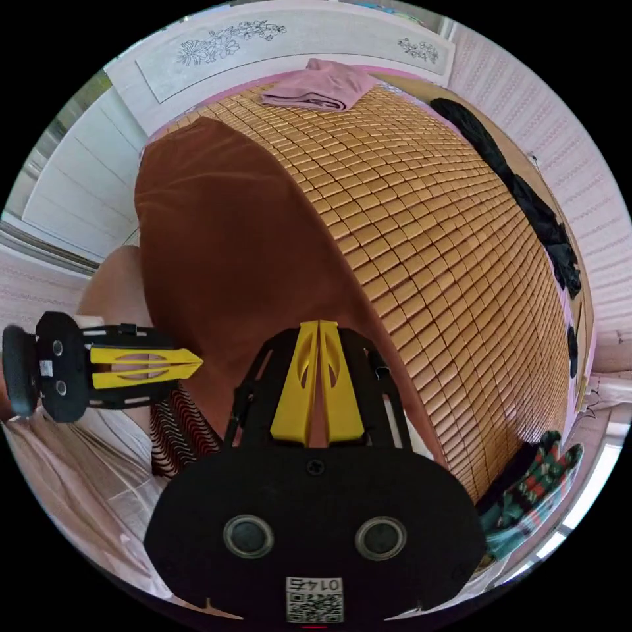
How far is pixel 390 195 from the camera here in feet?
0.70

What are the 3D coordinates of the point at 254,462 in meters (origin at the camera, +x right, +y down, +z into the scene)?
(-0.019, 0.042, 0.044)

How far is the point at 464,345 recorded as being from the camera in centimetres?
20.4

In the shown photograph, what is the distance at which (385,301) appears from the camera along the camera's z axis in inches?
7.87

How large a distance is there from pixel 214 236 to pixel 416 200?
11.21 inches

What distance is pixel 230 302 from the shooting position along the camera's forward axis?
0.609ft

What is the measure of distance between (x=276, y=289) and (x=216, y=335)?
83 mm

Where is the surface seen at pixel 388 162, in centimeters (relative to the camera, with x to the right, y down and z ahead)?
(11.6, -26.0, 21.8)

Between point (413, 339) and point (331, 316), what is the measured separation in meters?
0.10

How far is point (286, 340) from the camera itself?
9.9 centimetres

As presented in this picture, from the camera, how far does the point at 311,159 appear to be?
21.5 centimetres

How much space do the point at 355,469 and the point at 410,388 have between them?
0.594 feet

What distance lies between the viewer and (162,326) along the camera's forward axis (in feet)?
0.59

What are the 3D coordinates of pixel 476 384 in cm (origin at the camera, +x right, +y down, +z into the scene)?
(23.6, 9.2, 19.9)

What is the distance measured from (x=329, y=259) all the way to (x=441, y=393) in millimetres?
218

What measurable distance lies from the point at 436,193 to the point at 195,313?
0.39 metres

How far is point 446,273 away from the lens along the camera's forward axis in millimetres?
209

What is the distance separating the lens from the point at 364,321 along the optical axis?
193mm
